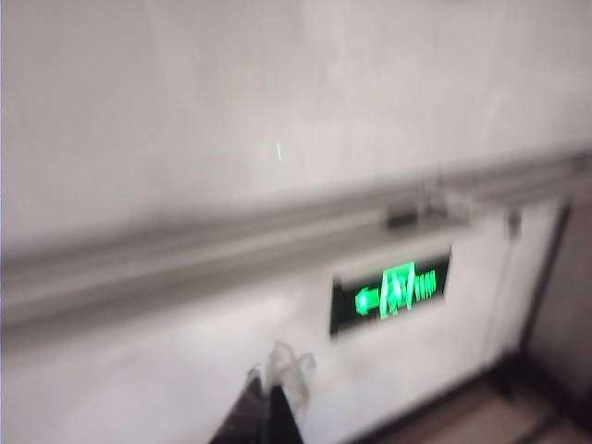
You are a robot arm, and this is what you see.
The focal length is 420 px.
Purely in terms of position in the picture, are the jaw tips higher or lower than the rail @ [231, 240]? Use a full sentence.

In the picture, the jaw tips appear lower than the rail @ [231, 240].

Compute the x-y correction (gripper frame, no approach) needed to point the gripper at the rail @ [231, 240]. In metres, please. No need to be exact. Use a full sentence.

The in-plane displacement from the gripper axis to the rail @ [231, 240] amounts to 0.06 metres to the left and 0.12 metres down.

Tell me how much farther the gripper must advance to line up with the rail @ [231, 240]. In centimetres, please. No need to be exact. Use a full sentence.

The fingertips would draw even with the rail @ [231, 240] after a forward move of 27 centimetres.

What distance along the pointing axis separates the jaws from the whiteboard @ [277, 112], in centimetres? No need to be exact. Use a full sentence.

Ignoring sideways offset, the whiteboard @ [277, 112] is ahead of the fingertips along the approach axis by 29 centimetres.

